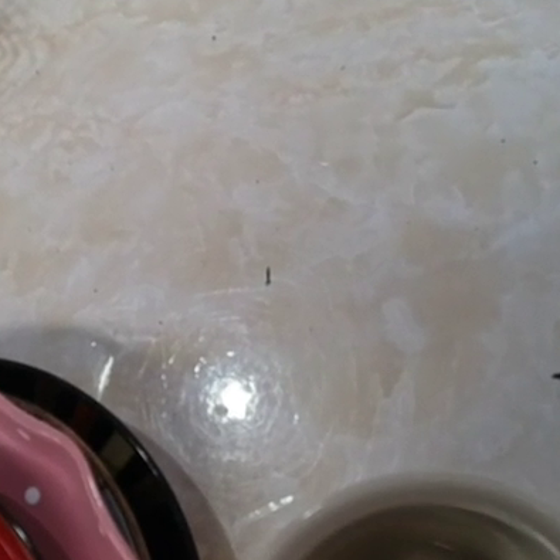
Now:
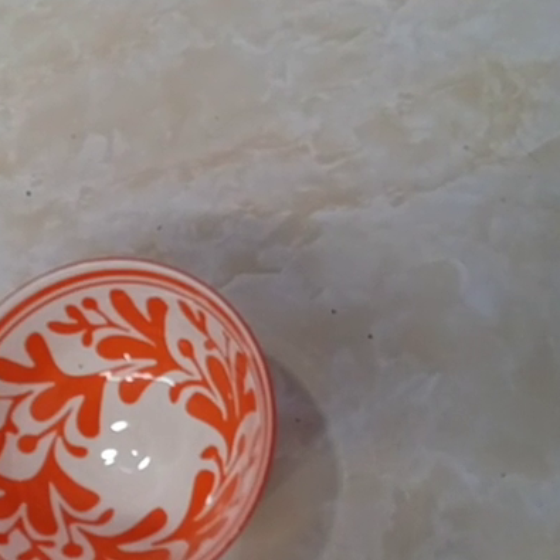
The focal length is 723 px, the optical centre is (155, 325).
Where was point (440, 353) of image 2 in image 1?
out of view
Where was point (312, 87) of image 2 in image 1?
out of view
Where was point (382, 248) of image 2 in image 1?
[541, 92]
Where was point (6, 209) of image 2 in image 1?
[193, 51]
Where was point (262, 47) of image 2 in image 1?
out of view
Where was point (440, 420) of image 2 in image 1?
out of view
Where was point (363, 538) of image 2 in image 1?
[537, 326]
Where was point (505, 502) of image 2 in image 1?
out of view
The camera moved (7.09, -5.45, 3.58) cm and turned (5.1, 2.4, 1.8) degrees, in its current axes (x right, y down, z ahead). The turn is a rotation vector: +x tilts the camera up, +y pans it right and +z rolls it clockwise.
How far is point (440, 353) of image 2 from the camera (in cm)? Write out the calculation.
Match in image 1: out of view, so can't triangulate
Depth by eye ≈ 26.1 cm
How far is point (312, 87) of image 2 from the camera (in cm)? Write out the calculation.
Match in image 1: out of view, so can't triangulate
Depth by eye ≈ 31.7 cm
